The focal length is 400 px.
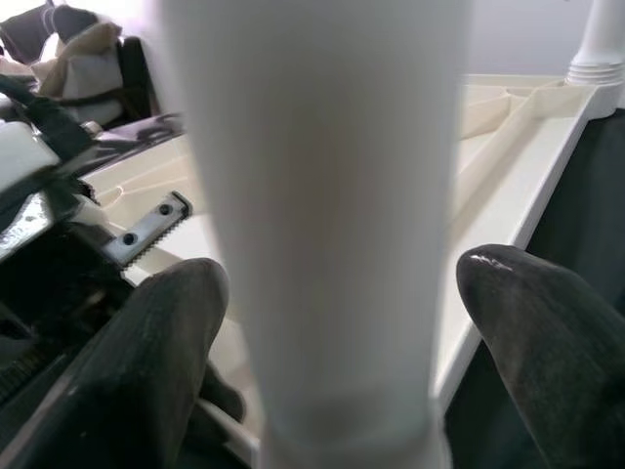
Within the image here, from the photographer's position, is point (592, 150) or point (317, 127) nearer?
point (317, 127)

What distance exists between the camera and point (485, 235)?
0.272 m

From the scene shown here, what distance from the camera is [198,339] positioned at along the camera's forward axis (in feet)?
0.241

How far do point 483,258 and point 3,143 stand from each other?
0.422ft

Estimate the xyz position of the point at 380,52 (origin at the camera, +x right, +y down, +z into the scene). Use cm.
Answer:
(1.2, -2.9, 6.5)

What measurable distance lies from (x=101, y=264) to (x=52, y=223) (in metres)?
0.030

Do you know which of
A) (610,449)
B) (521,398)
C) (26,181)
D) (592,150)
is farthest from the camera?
(592,150)

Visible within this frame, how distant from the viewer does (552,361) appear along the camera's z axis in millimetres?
66

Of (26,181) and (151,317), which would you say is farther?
(26,181)

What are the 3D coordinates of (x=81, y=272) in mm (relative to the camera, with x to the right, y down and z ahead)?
(-79, 15, 134)

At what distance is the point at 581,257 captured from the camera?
10.48 inches

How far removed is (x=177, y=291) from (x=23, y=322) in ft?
0.259

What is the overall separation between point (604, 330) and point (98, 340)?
8.2 centimetres

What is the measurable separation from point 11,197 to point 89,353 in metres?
0.071

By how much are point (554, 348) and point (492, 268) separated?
0.023m

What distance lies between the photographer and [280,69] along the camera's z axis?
0.209ft

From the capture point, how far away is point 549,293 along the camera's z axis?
70 millimetres

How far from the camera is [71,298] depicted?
13.2 cm

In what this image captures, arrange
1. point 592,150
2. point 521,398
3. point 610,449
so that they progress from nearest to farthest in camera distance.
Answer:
point 610,449 → point 521,398 → point 592,150

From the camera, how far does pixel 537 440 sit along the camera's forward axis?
0.229 feet

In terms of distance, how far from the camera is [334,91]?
65mm

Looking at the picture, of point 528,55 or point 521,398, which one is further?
point 528,55

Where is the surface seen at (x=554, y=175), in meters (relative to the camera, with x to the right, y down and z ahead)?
(0.202, -0.044, 0.323)
